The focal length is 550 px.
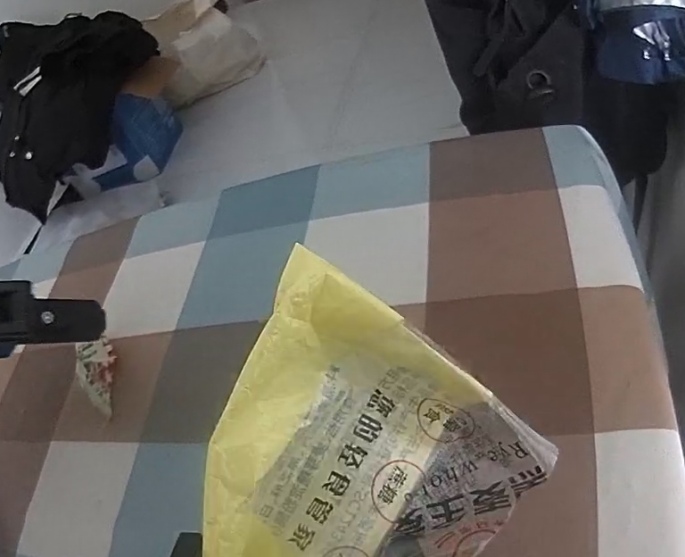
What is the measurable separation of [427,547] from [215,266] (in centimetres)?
21.5

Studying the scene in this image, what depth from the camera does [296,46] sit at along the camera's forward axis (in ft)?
5.496

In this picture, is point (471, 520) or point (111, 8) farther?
point (111, 8)

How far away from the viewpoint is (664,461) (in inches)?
5.96

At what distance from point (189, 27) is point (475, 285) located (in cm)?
154.3

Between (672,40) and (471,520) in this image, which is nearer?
(471,520)

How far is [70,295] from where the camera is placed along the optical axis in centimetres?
33.2

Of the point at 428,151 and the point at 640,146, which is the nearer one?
the point at 428,151

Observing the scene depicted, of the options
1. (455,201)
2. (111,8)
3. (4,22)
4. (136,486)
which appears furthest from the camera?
(111,8)

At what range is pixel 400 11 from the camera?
5.424ft

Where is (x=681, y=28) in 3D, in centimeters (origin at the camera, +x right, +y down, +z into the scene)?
(17.1, -13.9, 22.2)

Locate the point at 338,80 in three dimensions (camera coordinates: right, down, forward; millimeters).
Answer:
(-3, -530, 1400)

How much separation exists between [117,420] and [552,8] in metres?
0.348

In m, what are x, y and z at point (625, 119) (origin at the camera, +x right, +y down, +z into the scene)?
(0.192, -0.119, 0.333)

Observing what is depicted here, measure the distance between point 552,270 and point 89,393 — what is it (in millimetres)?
233

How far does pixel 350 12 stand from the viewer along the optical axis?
176.9 centimetres

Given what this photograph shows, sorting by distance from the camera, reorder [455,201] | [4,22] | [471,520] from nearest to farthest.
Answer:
[471,520], [455,201], [4,22]

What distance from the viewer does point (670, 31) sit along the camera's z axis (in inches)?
8.93

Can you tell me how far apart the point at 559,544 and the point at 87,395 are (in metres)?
0.236

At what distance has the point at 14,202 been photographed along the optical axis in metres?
1.009

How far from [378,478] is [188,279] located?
0.697 feet

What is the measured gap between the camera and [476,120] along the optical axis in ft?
1.348

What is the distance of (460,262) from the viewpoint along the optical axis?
0.780 feet
